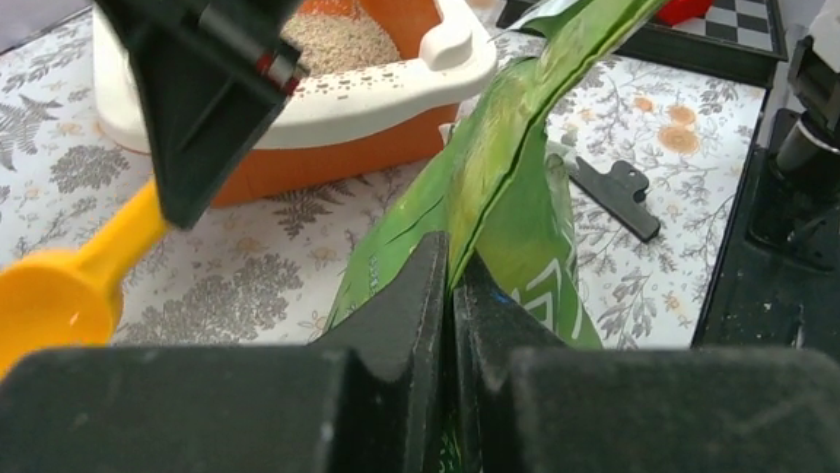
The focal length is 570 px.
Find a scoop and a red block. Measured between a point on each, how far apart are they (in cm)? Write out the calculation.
Scoop: at (60, 297), depth ≈ 27.7 cm
Red block: at (691, 2), depth ≈ 62.7 cm
Gap in the image plane ≈ 52.0 cm
Depth gap = 62.7 - 27.7 = 35.0 cm
Straight-line distance = sqrt(gap in the image plane^2 + depth gap^2) = sqrt(52.0^2 + 35.0^2) = 62.7 cm
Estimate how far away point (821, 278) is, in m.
0.453
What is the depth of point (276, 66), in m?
0.242
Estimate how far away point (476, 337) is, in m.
0.081
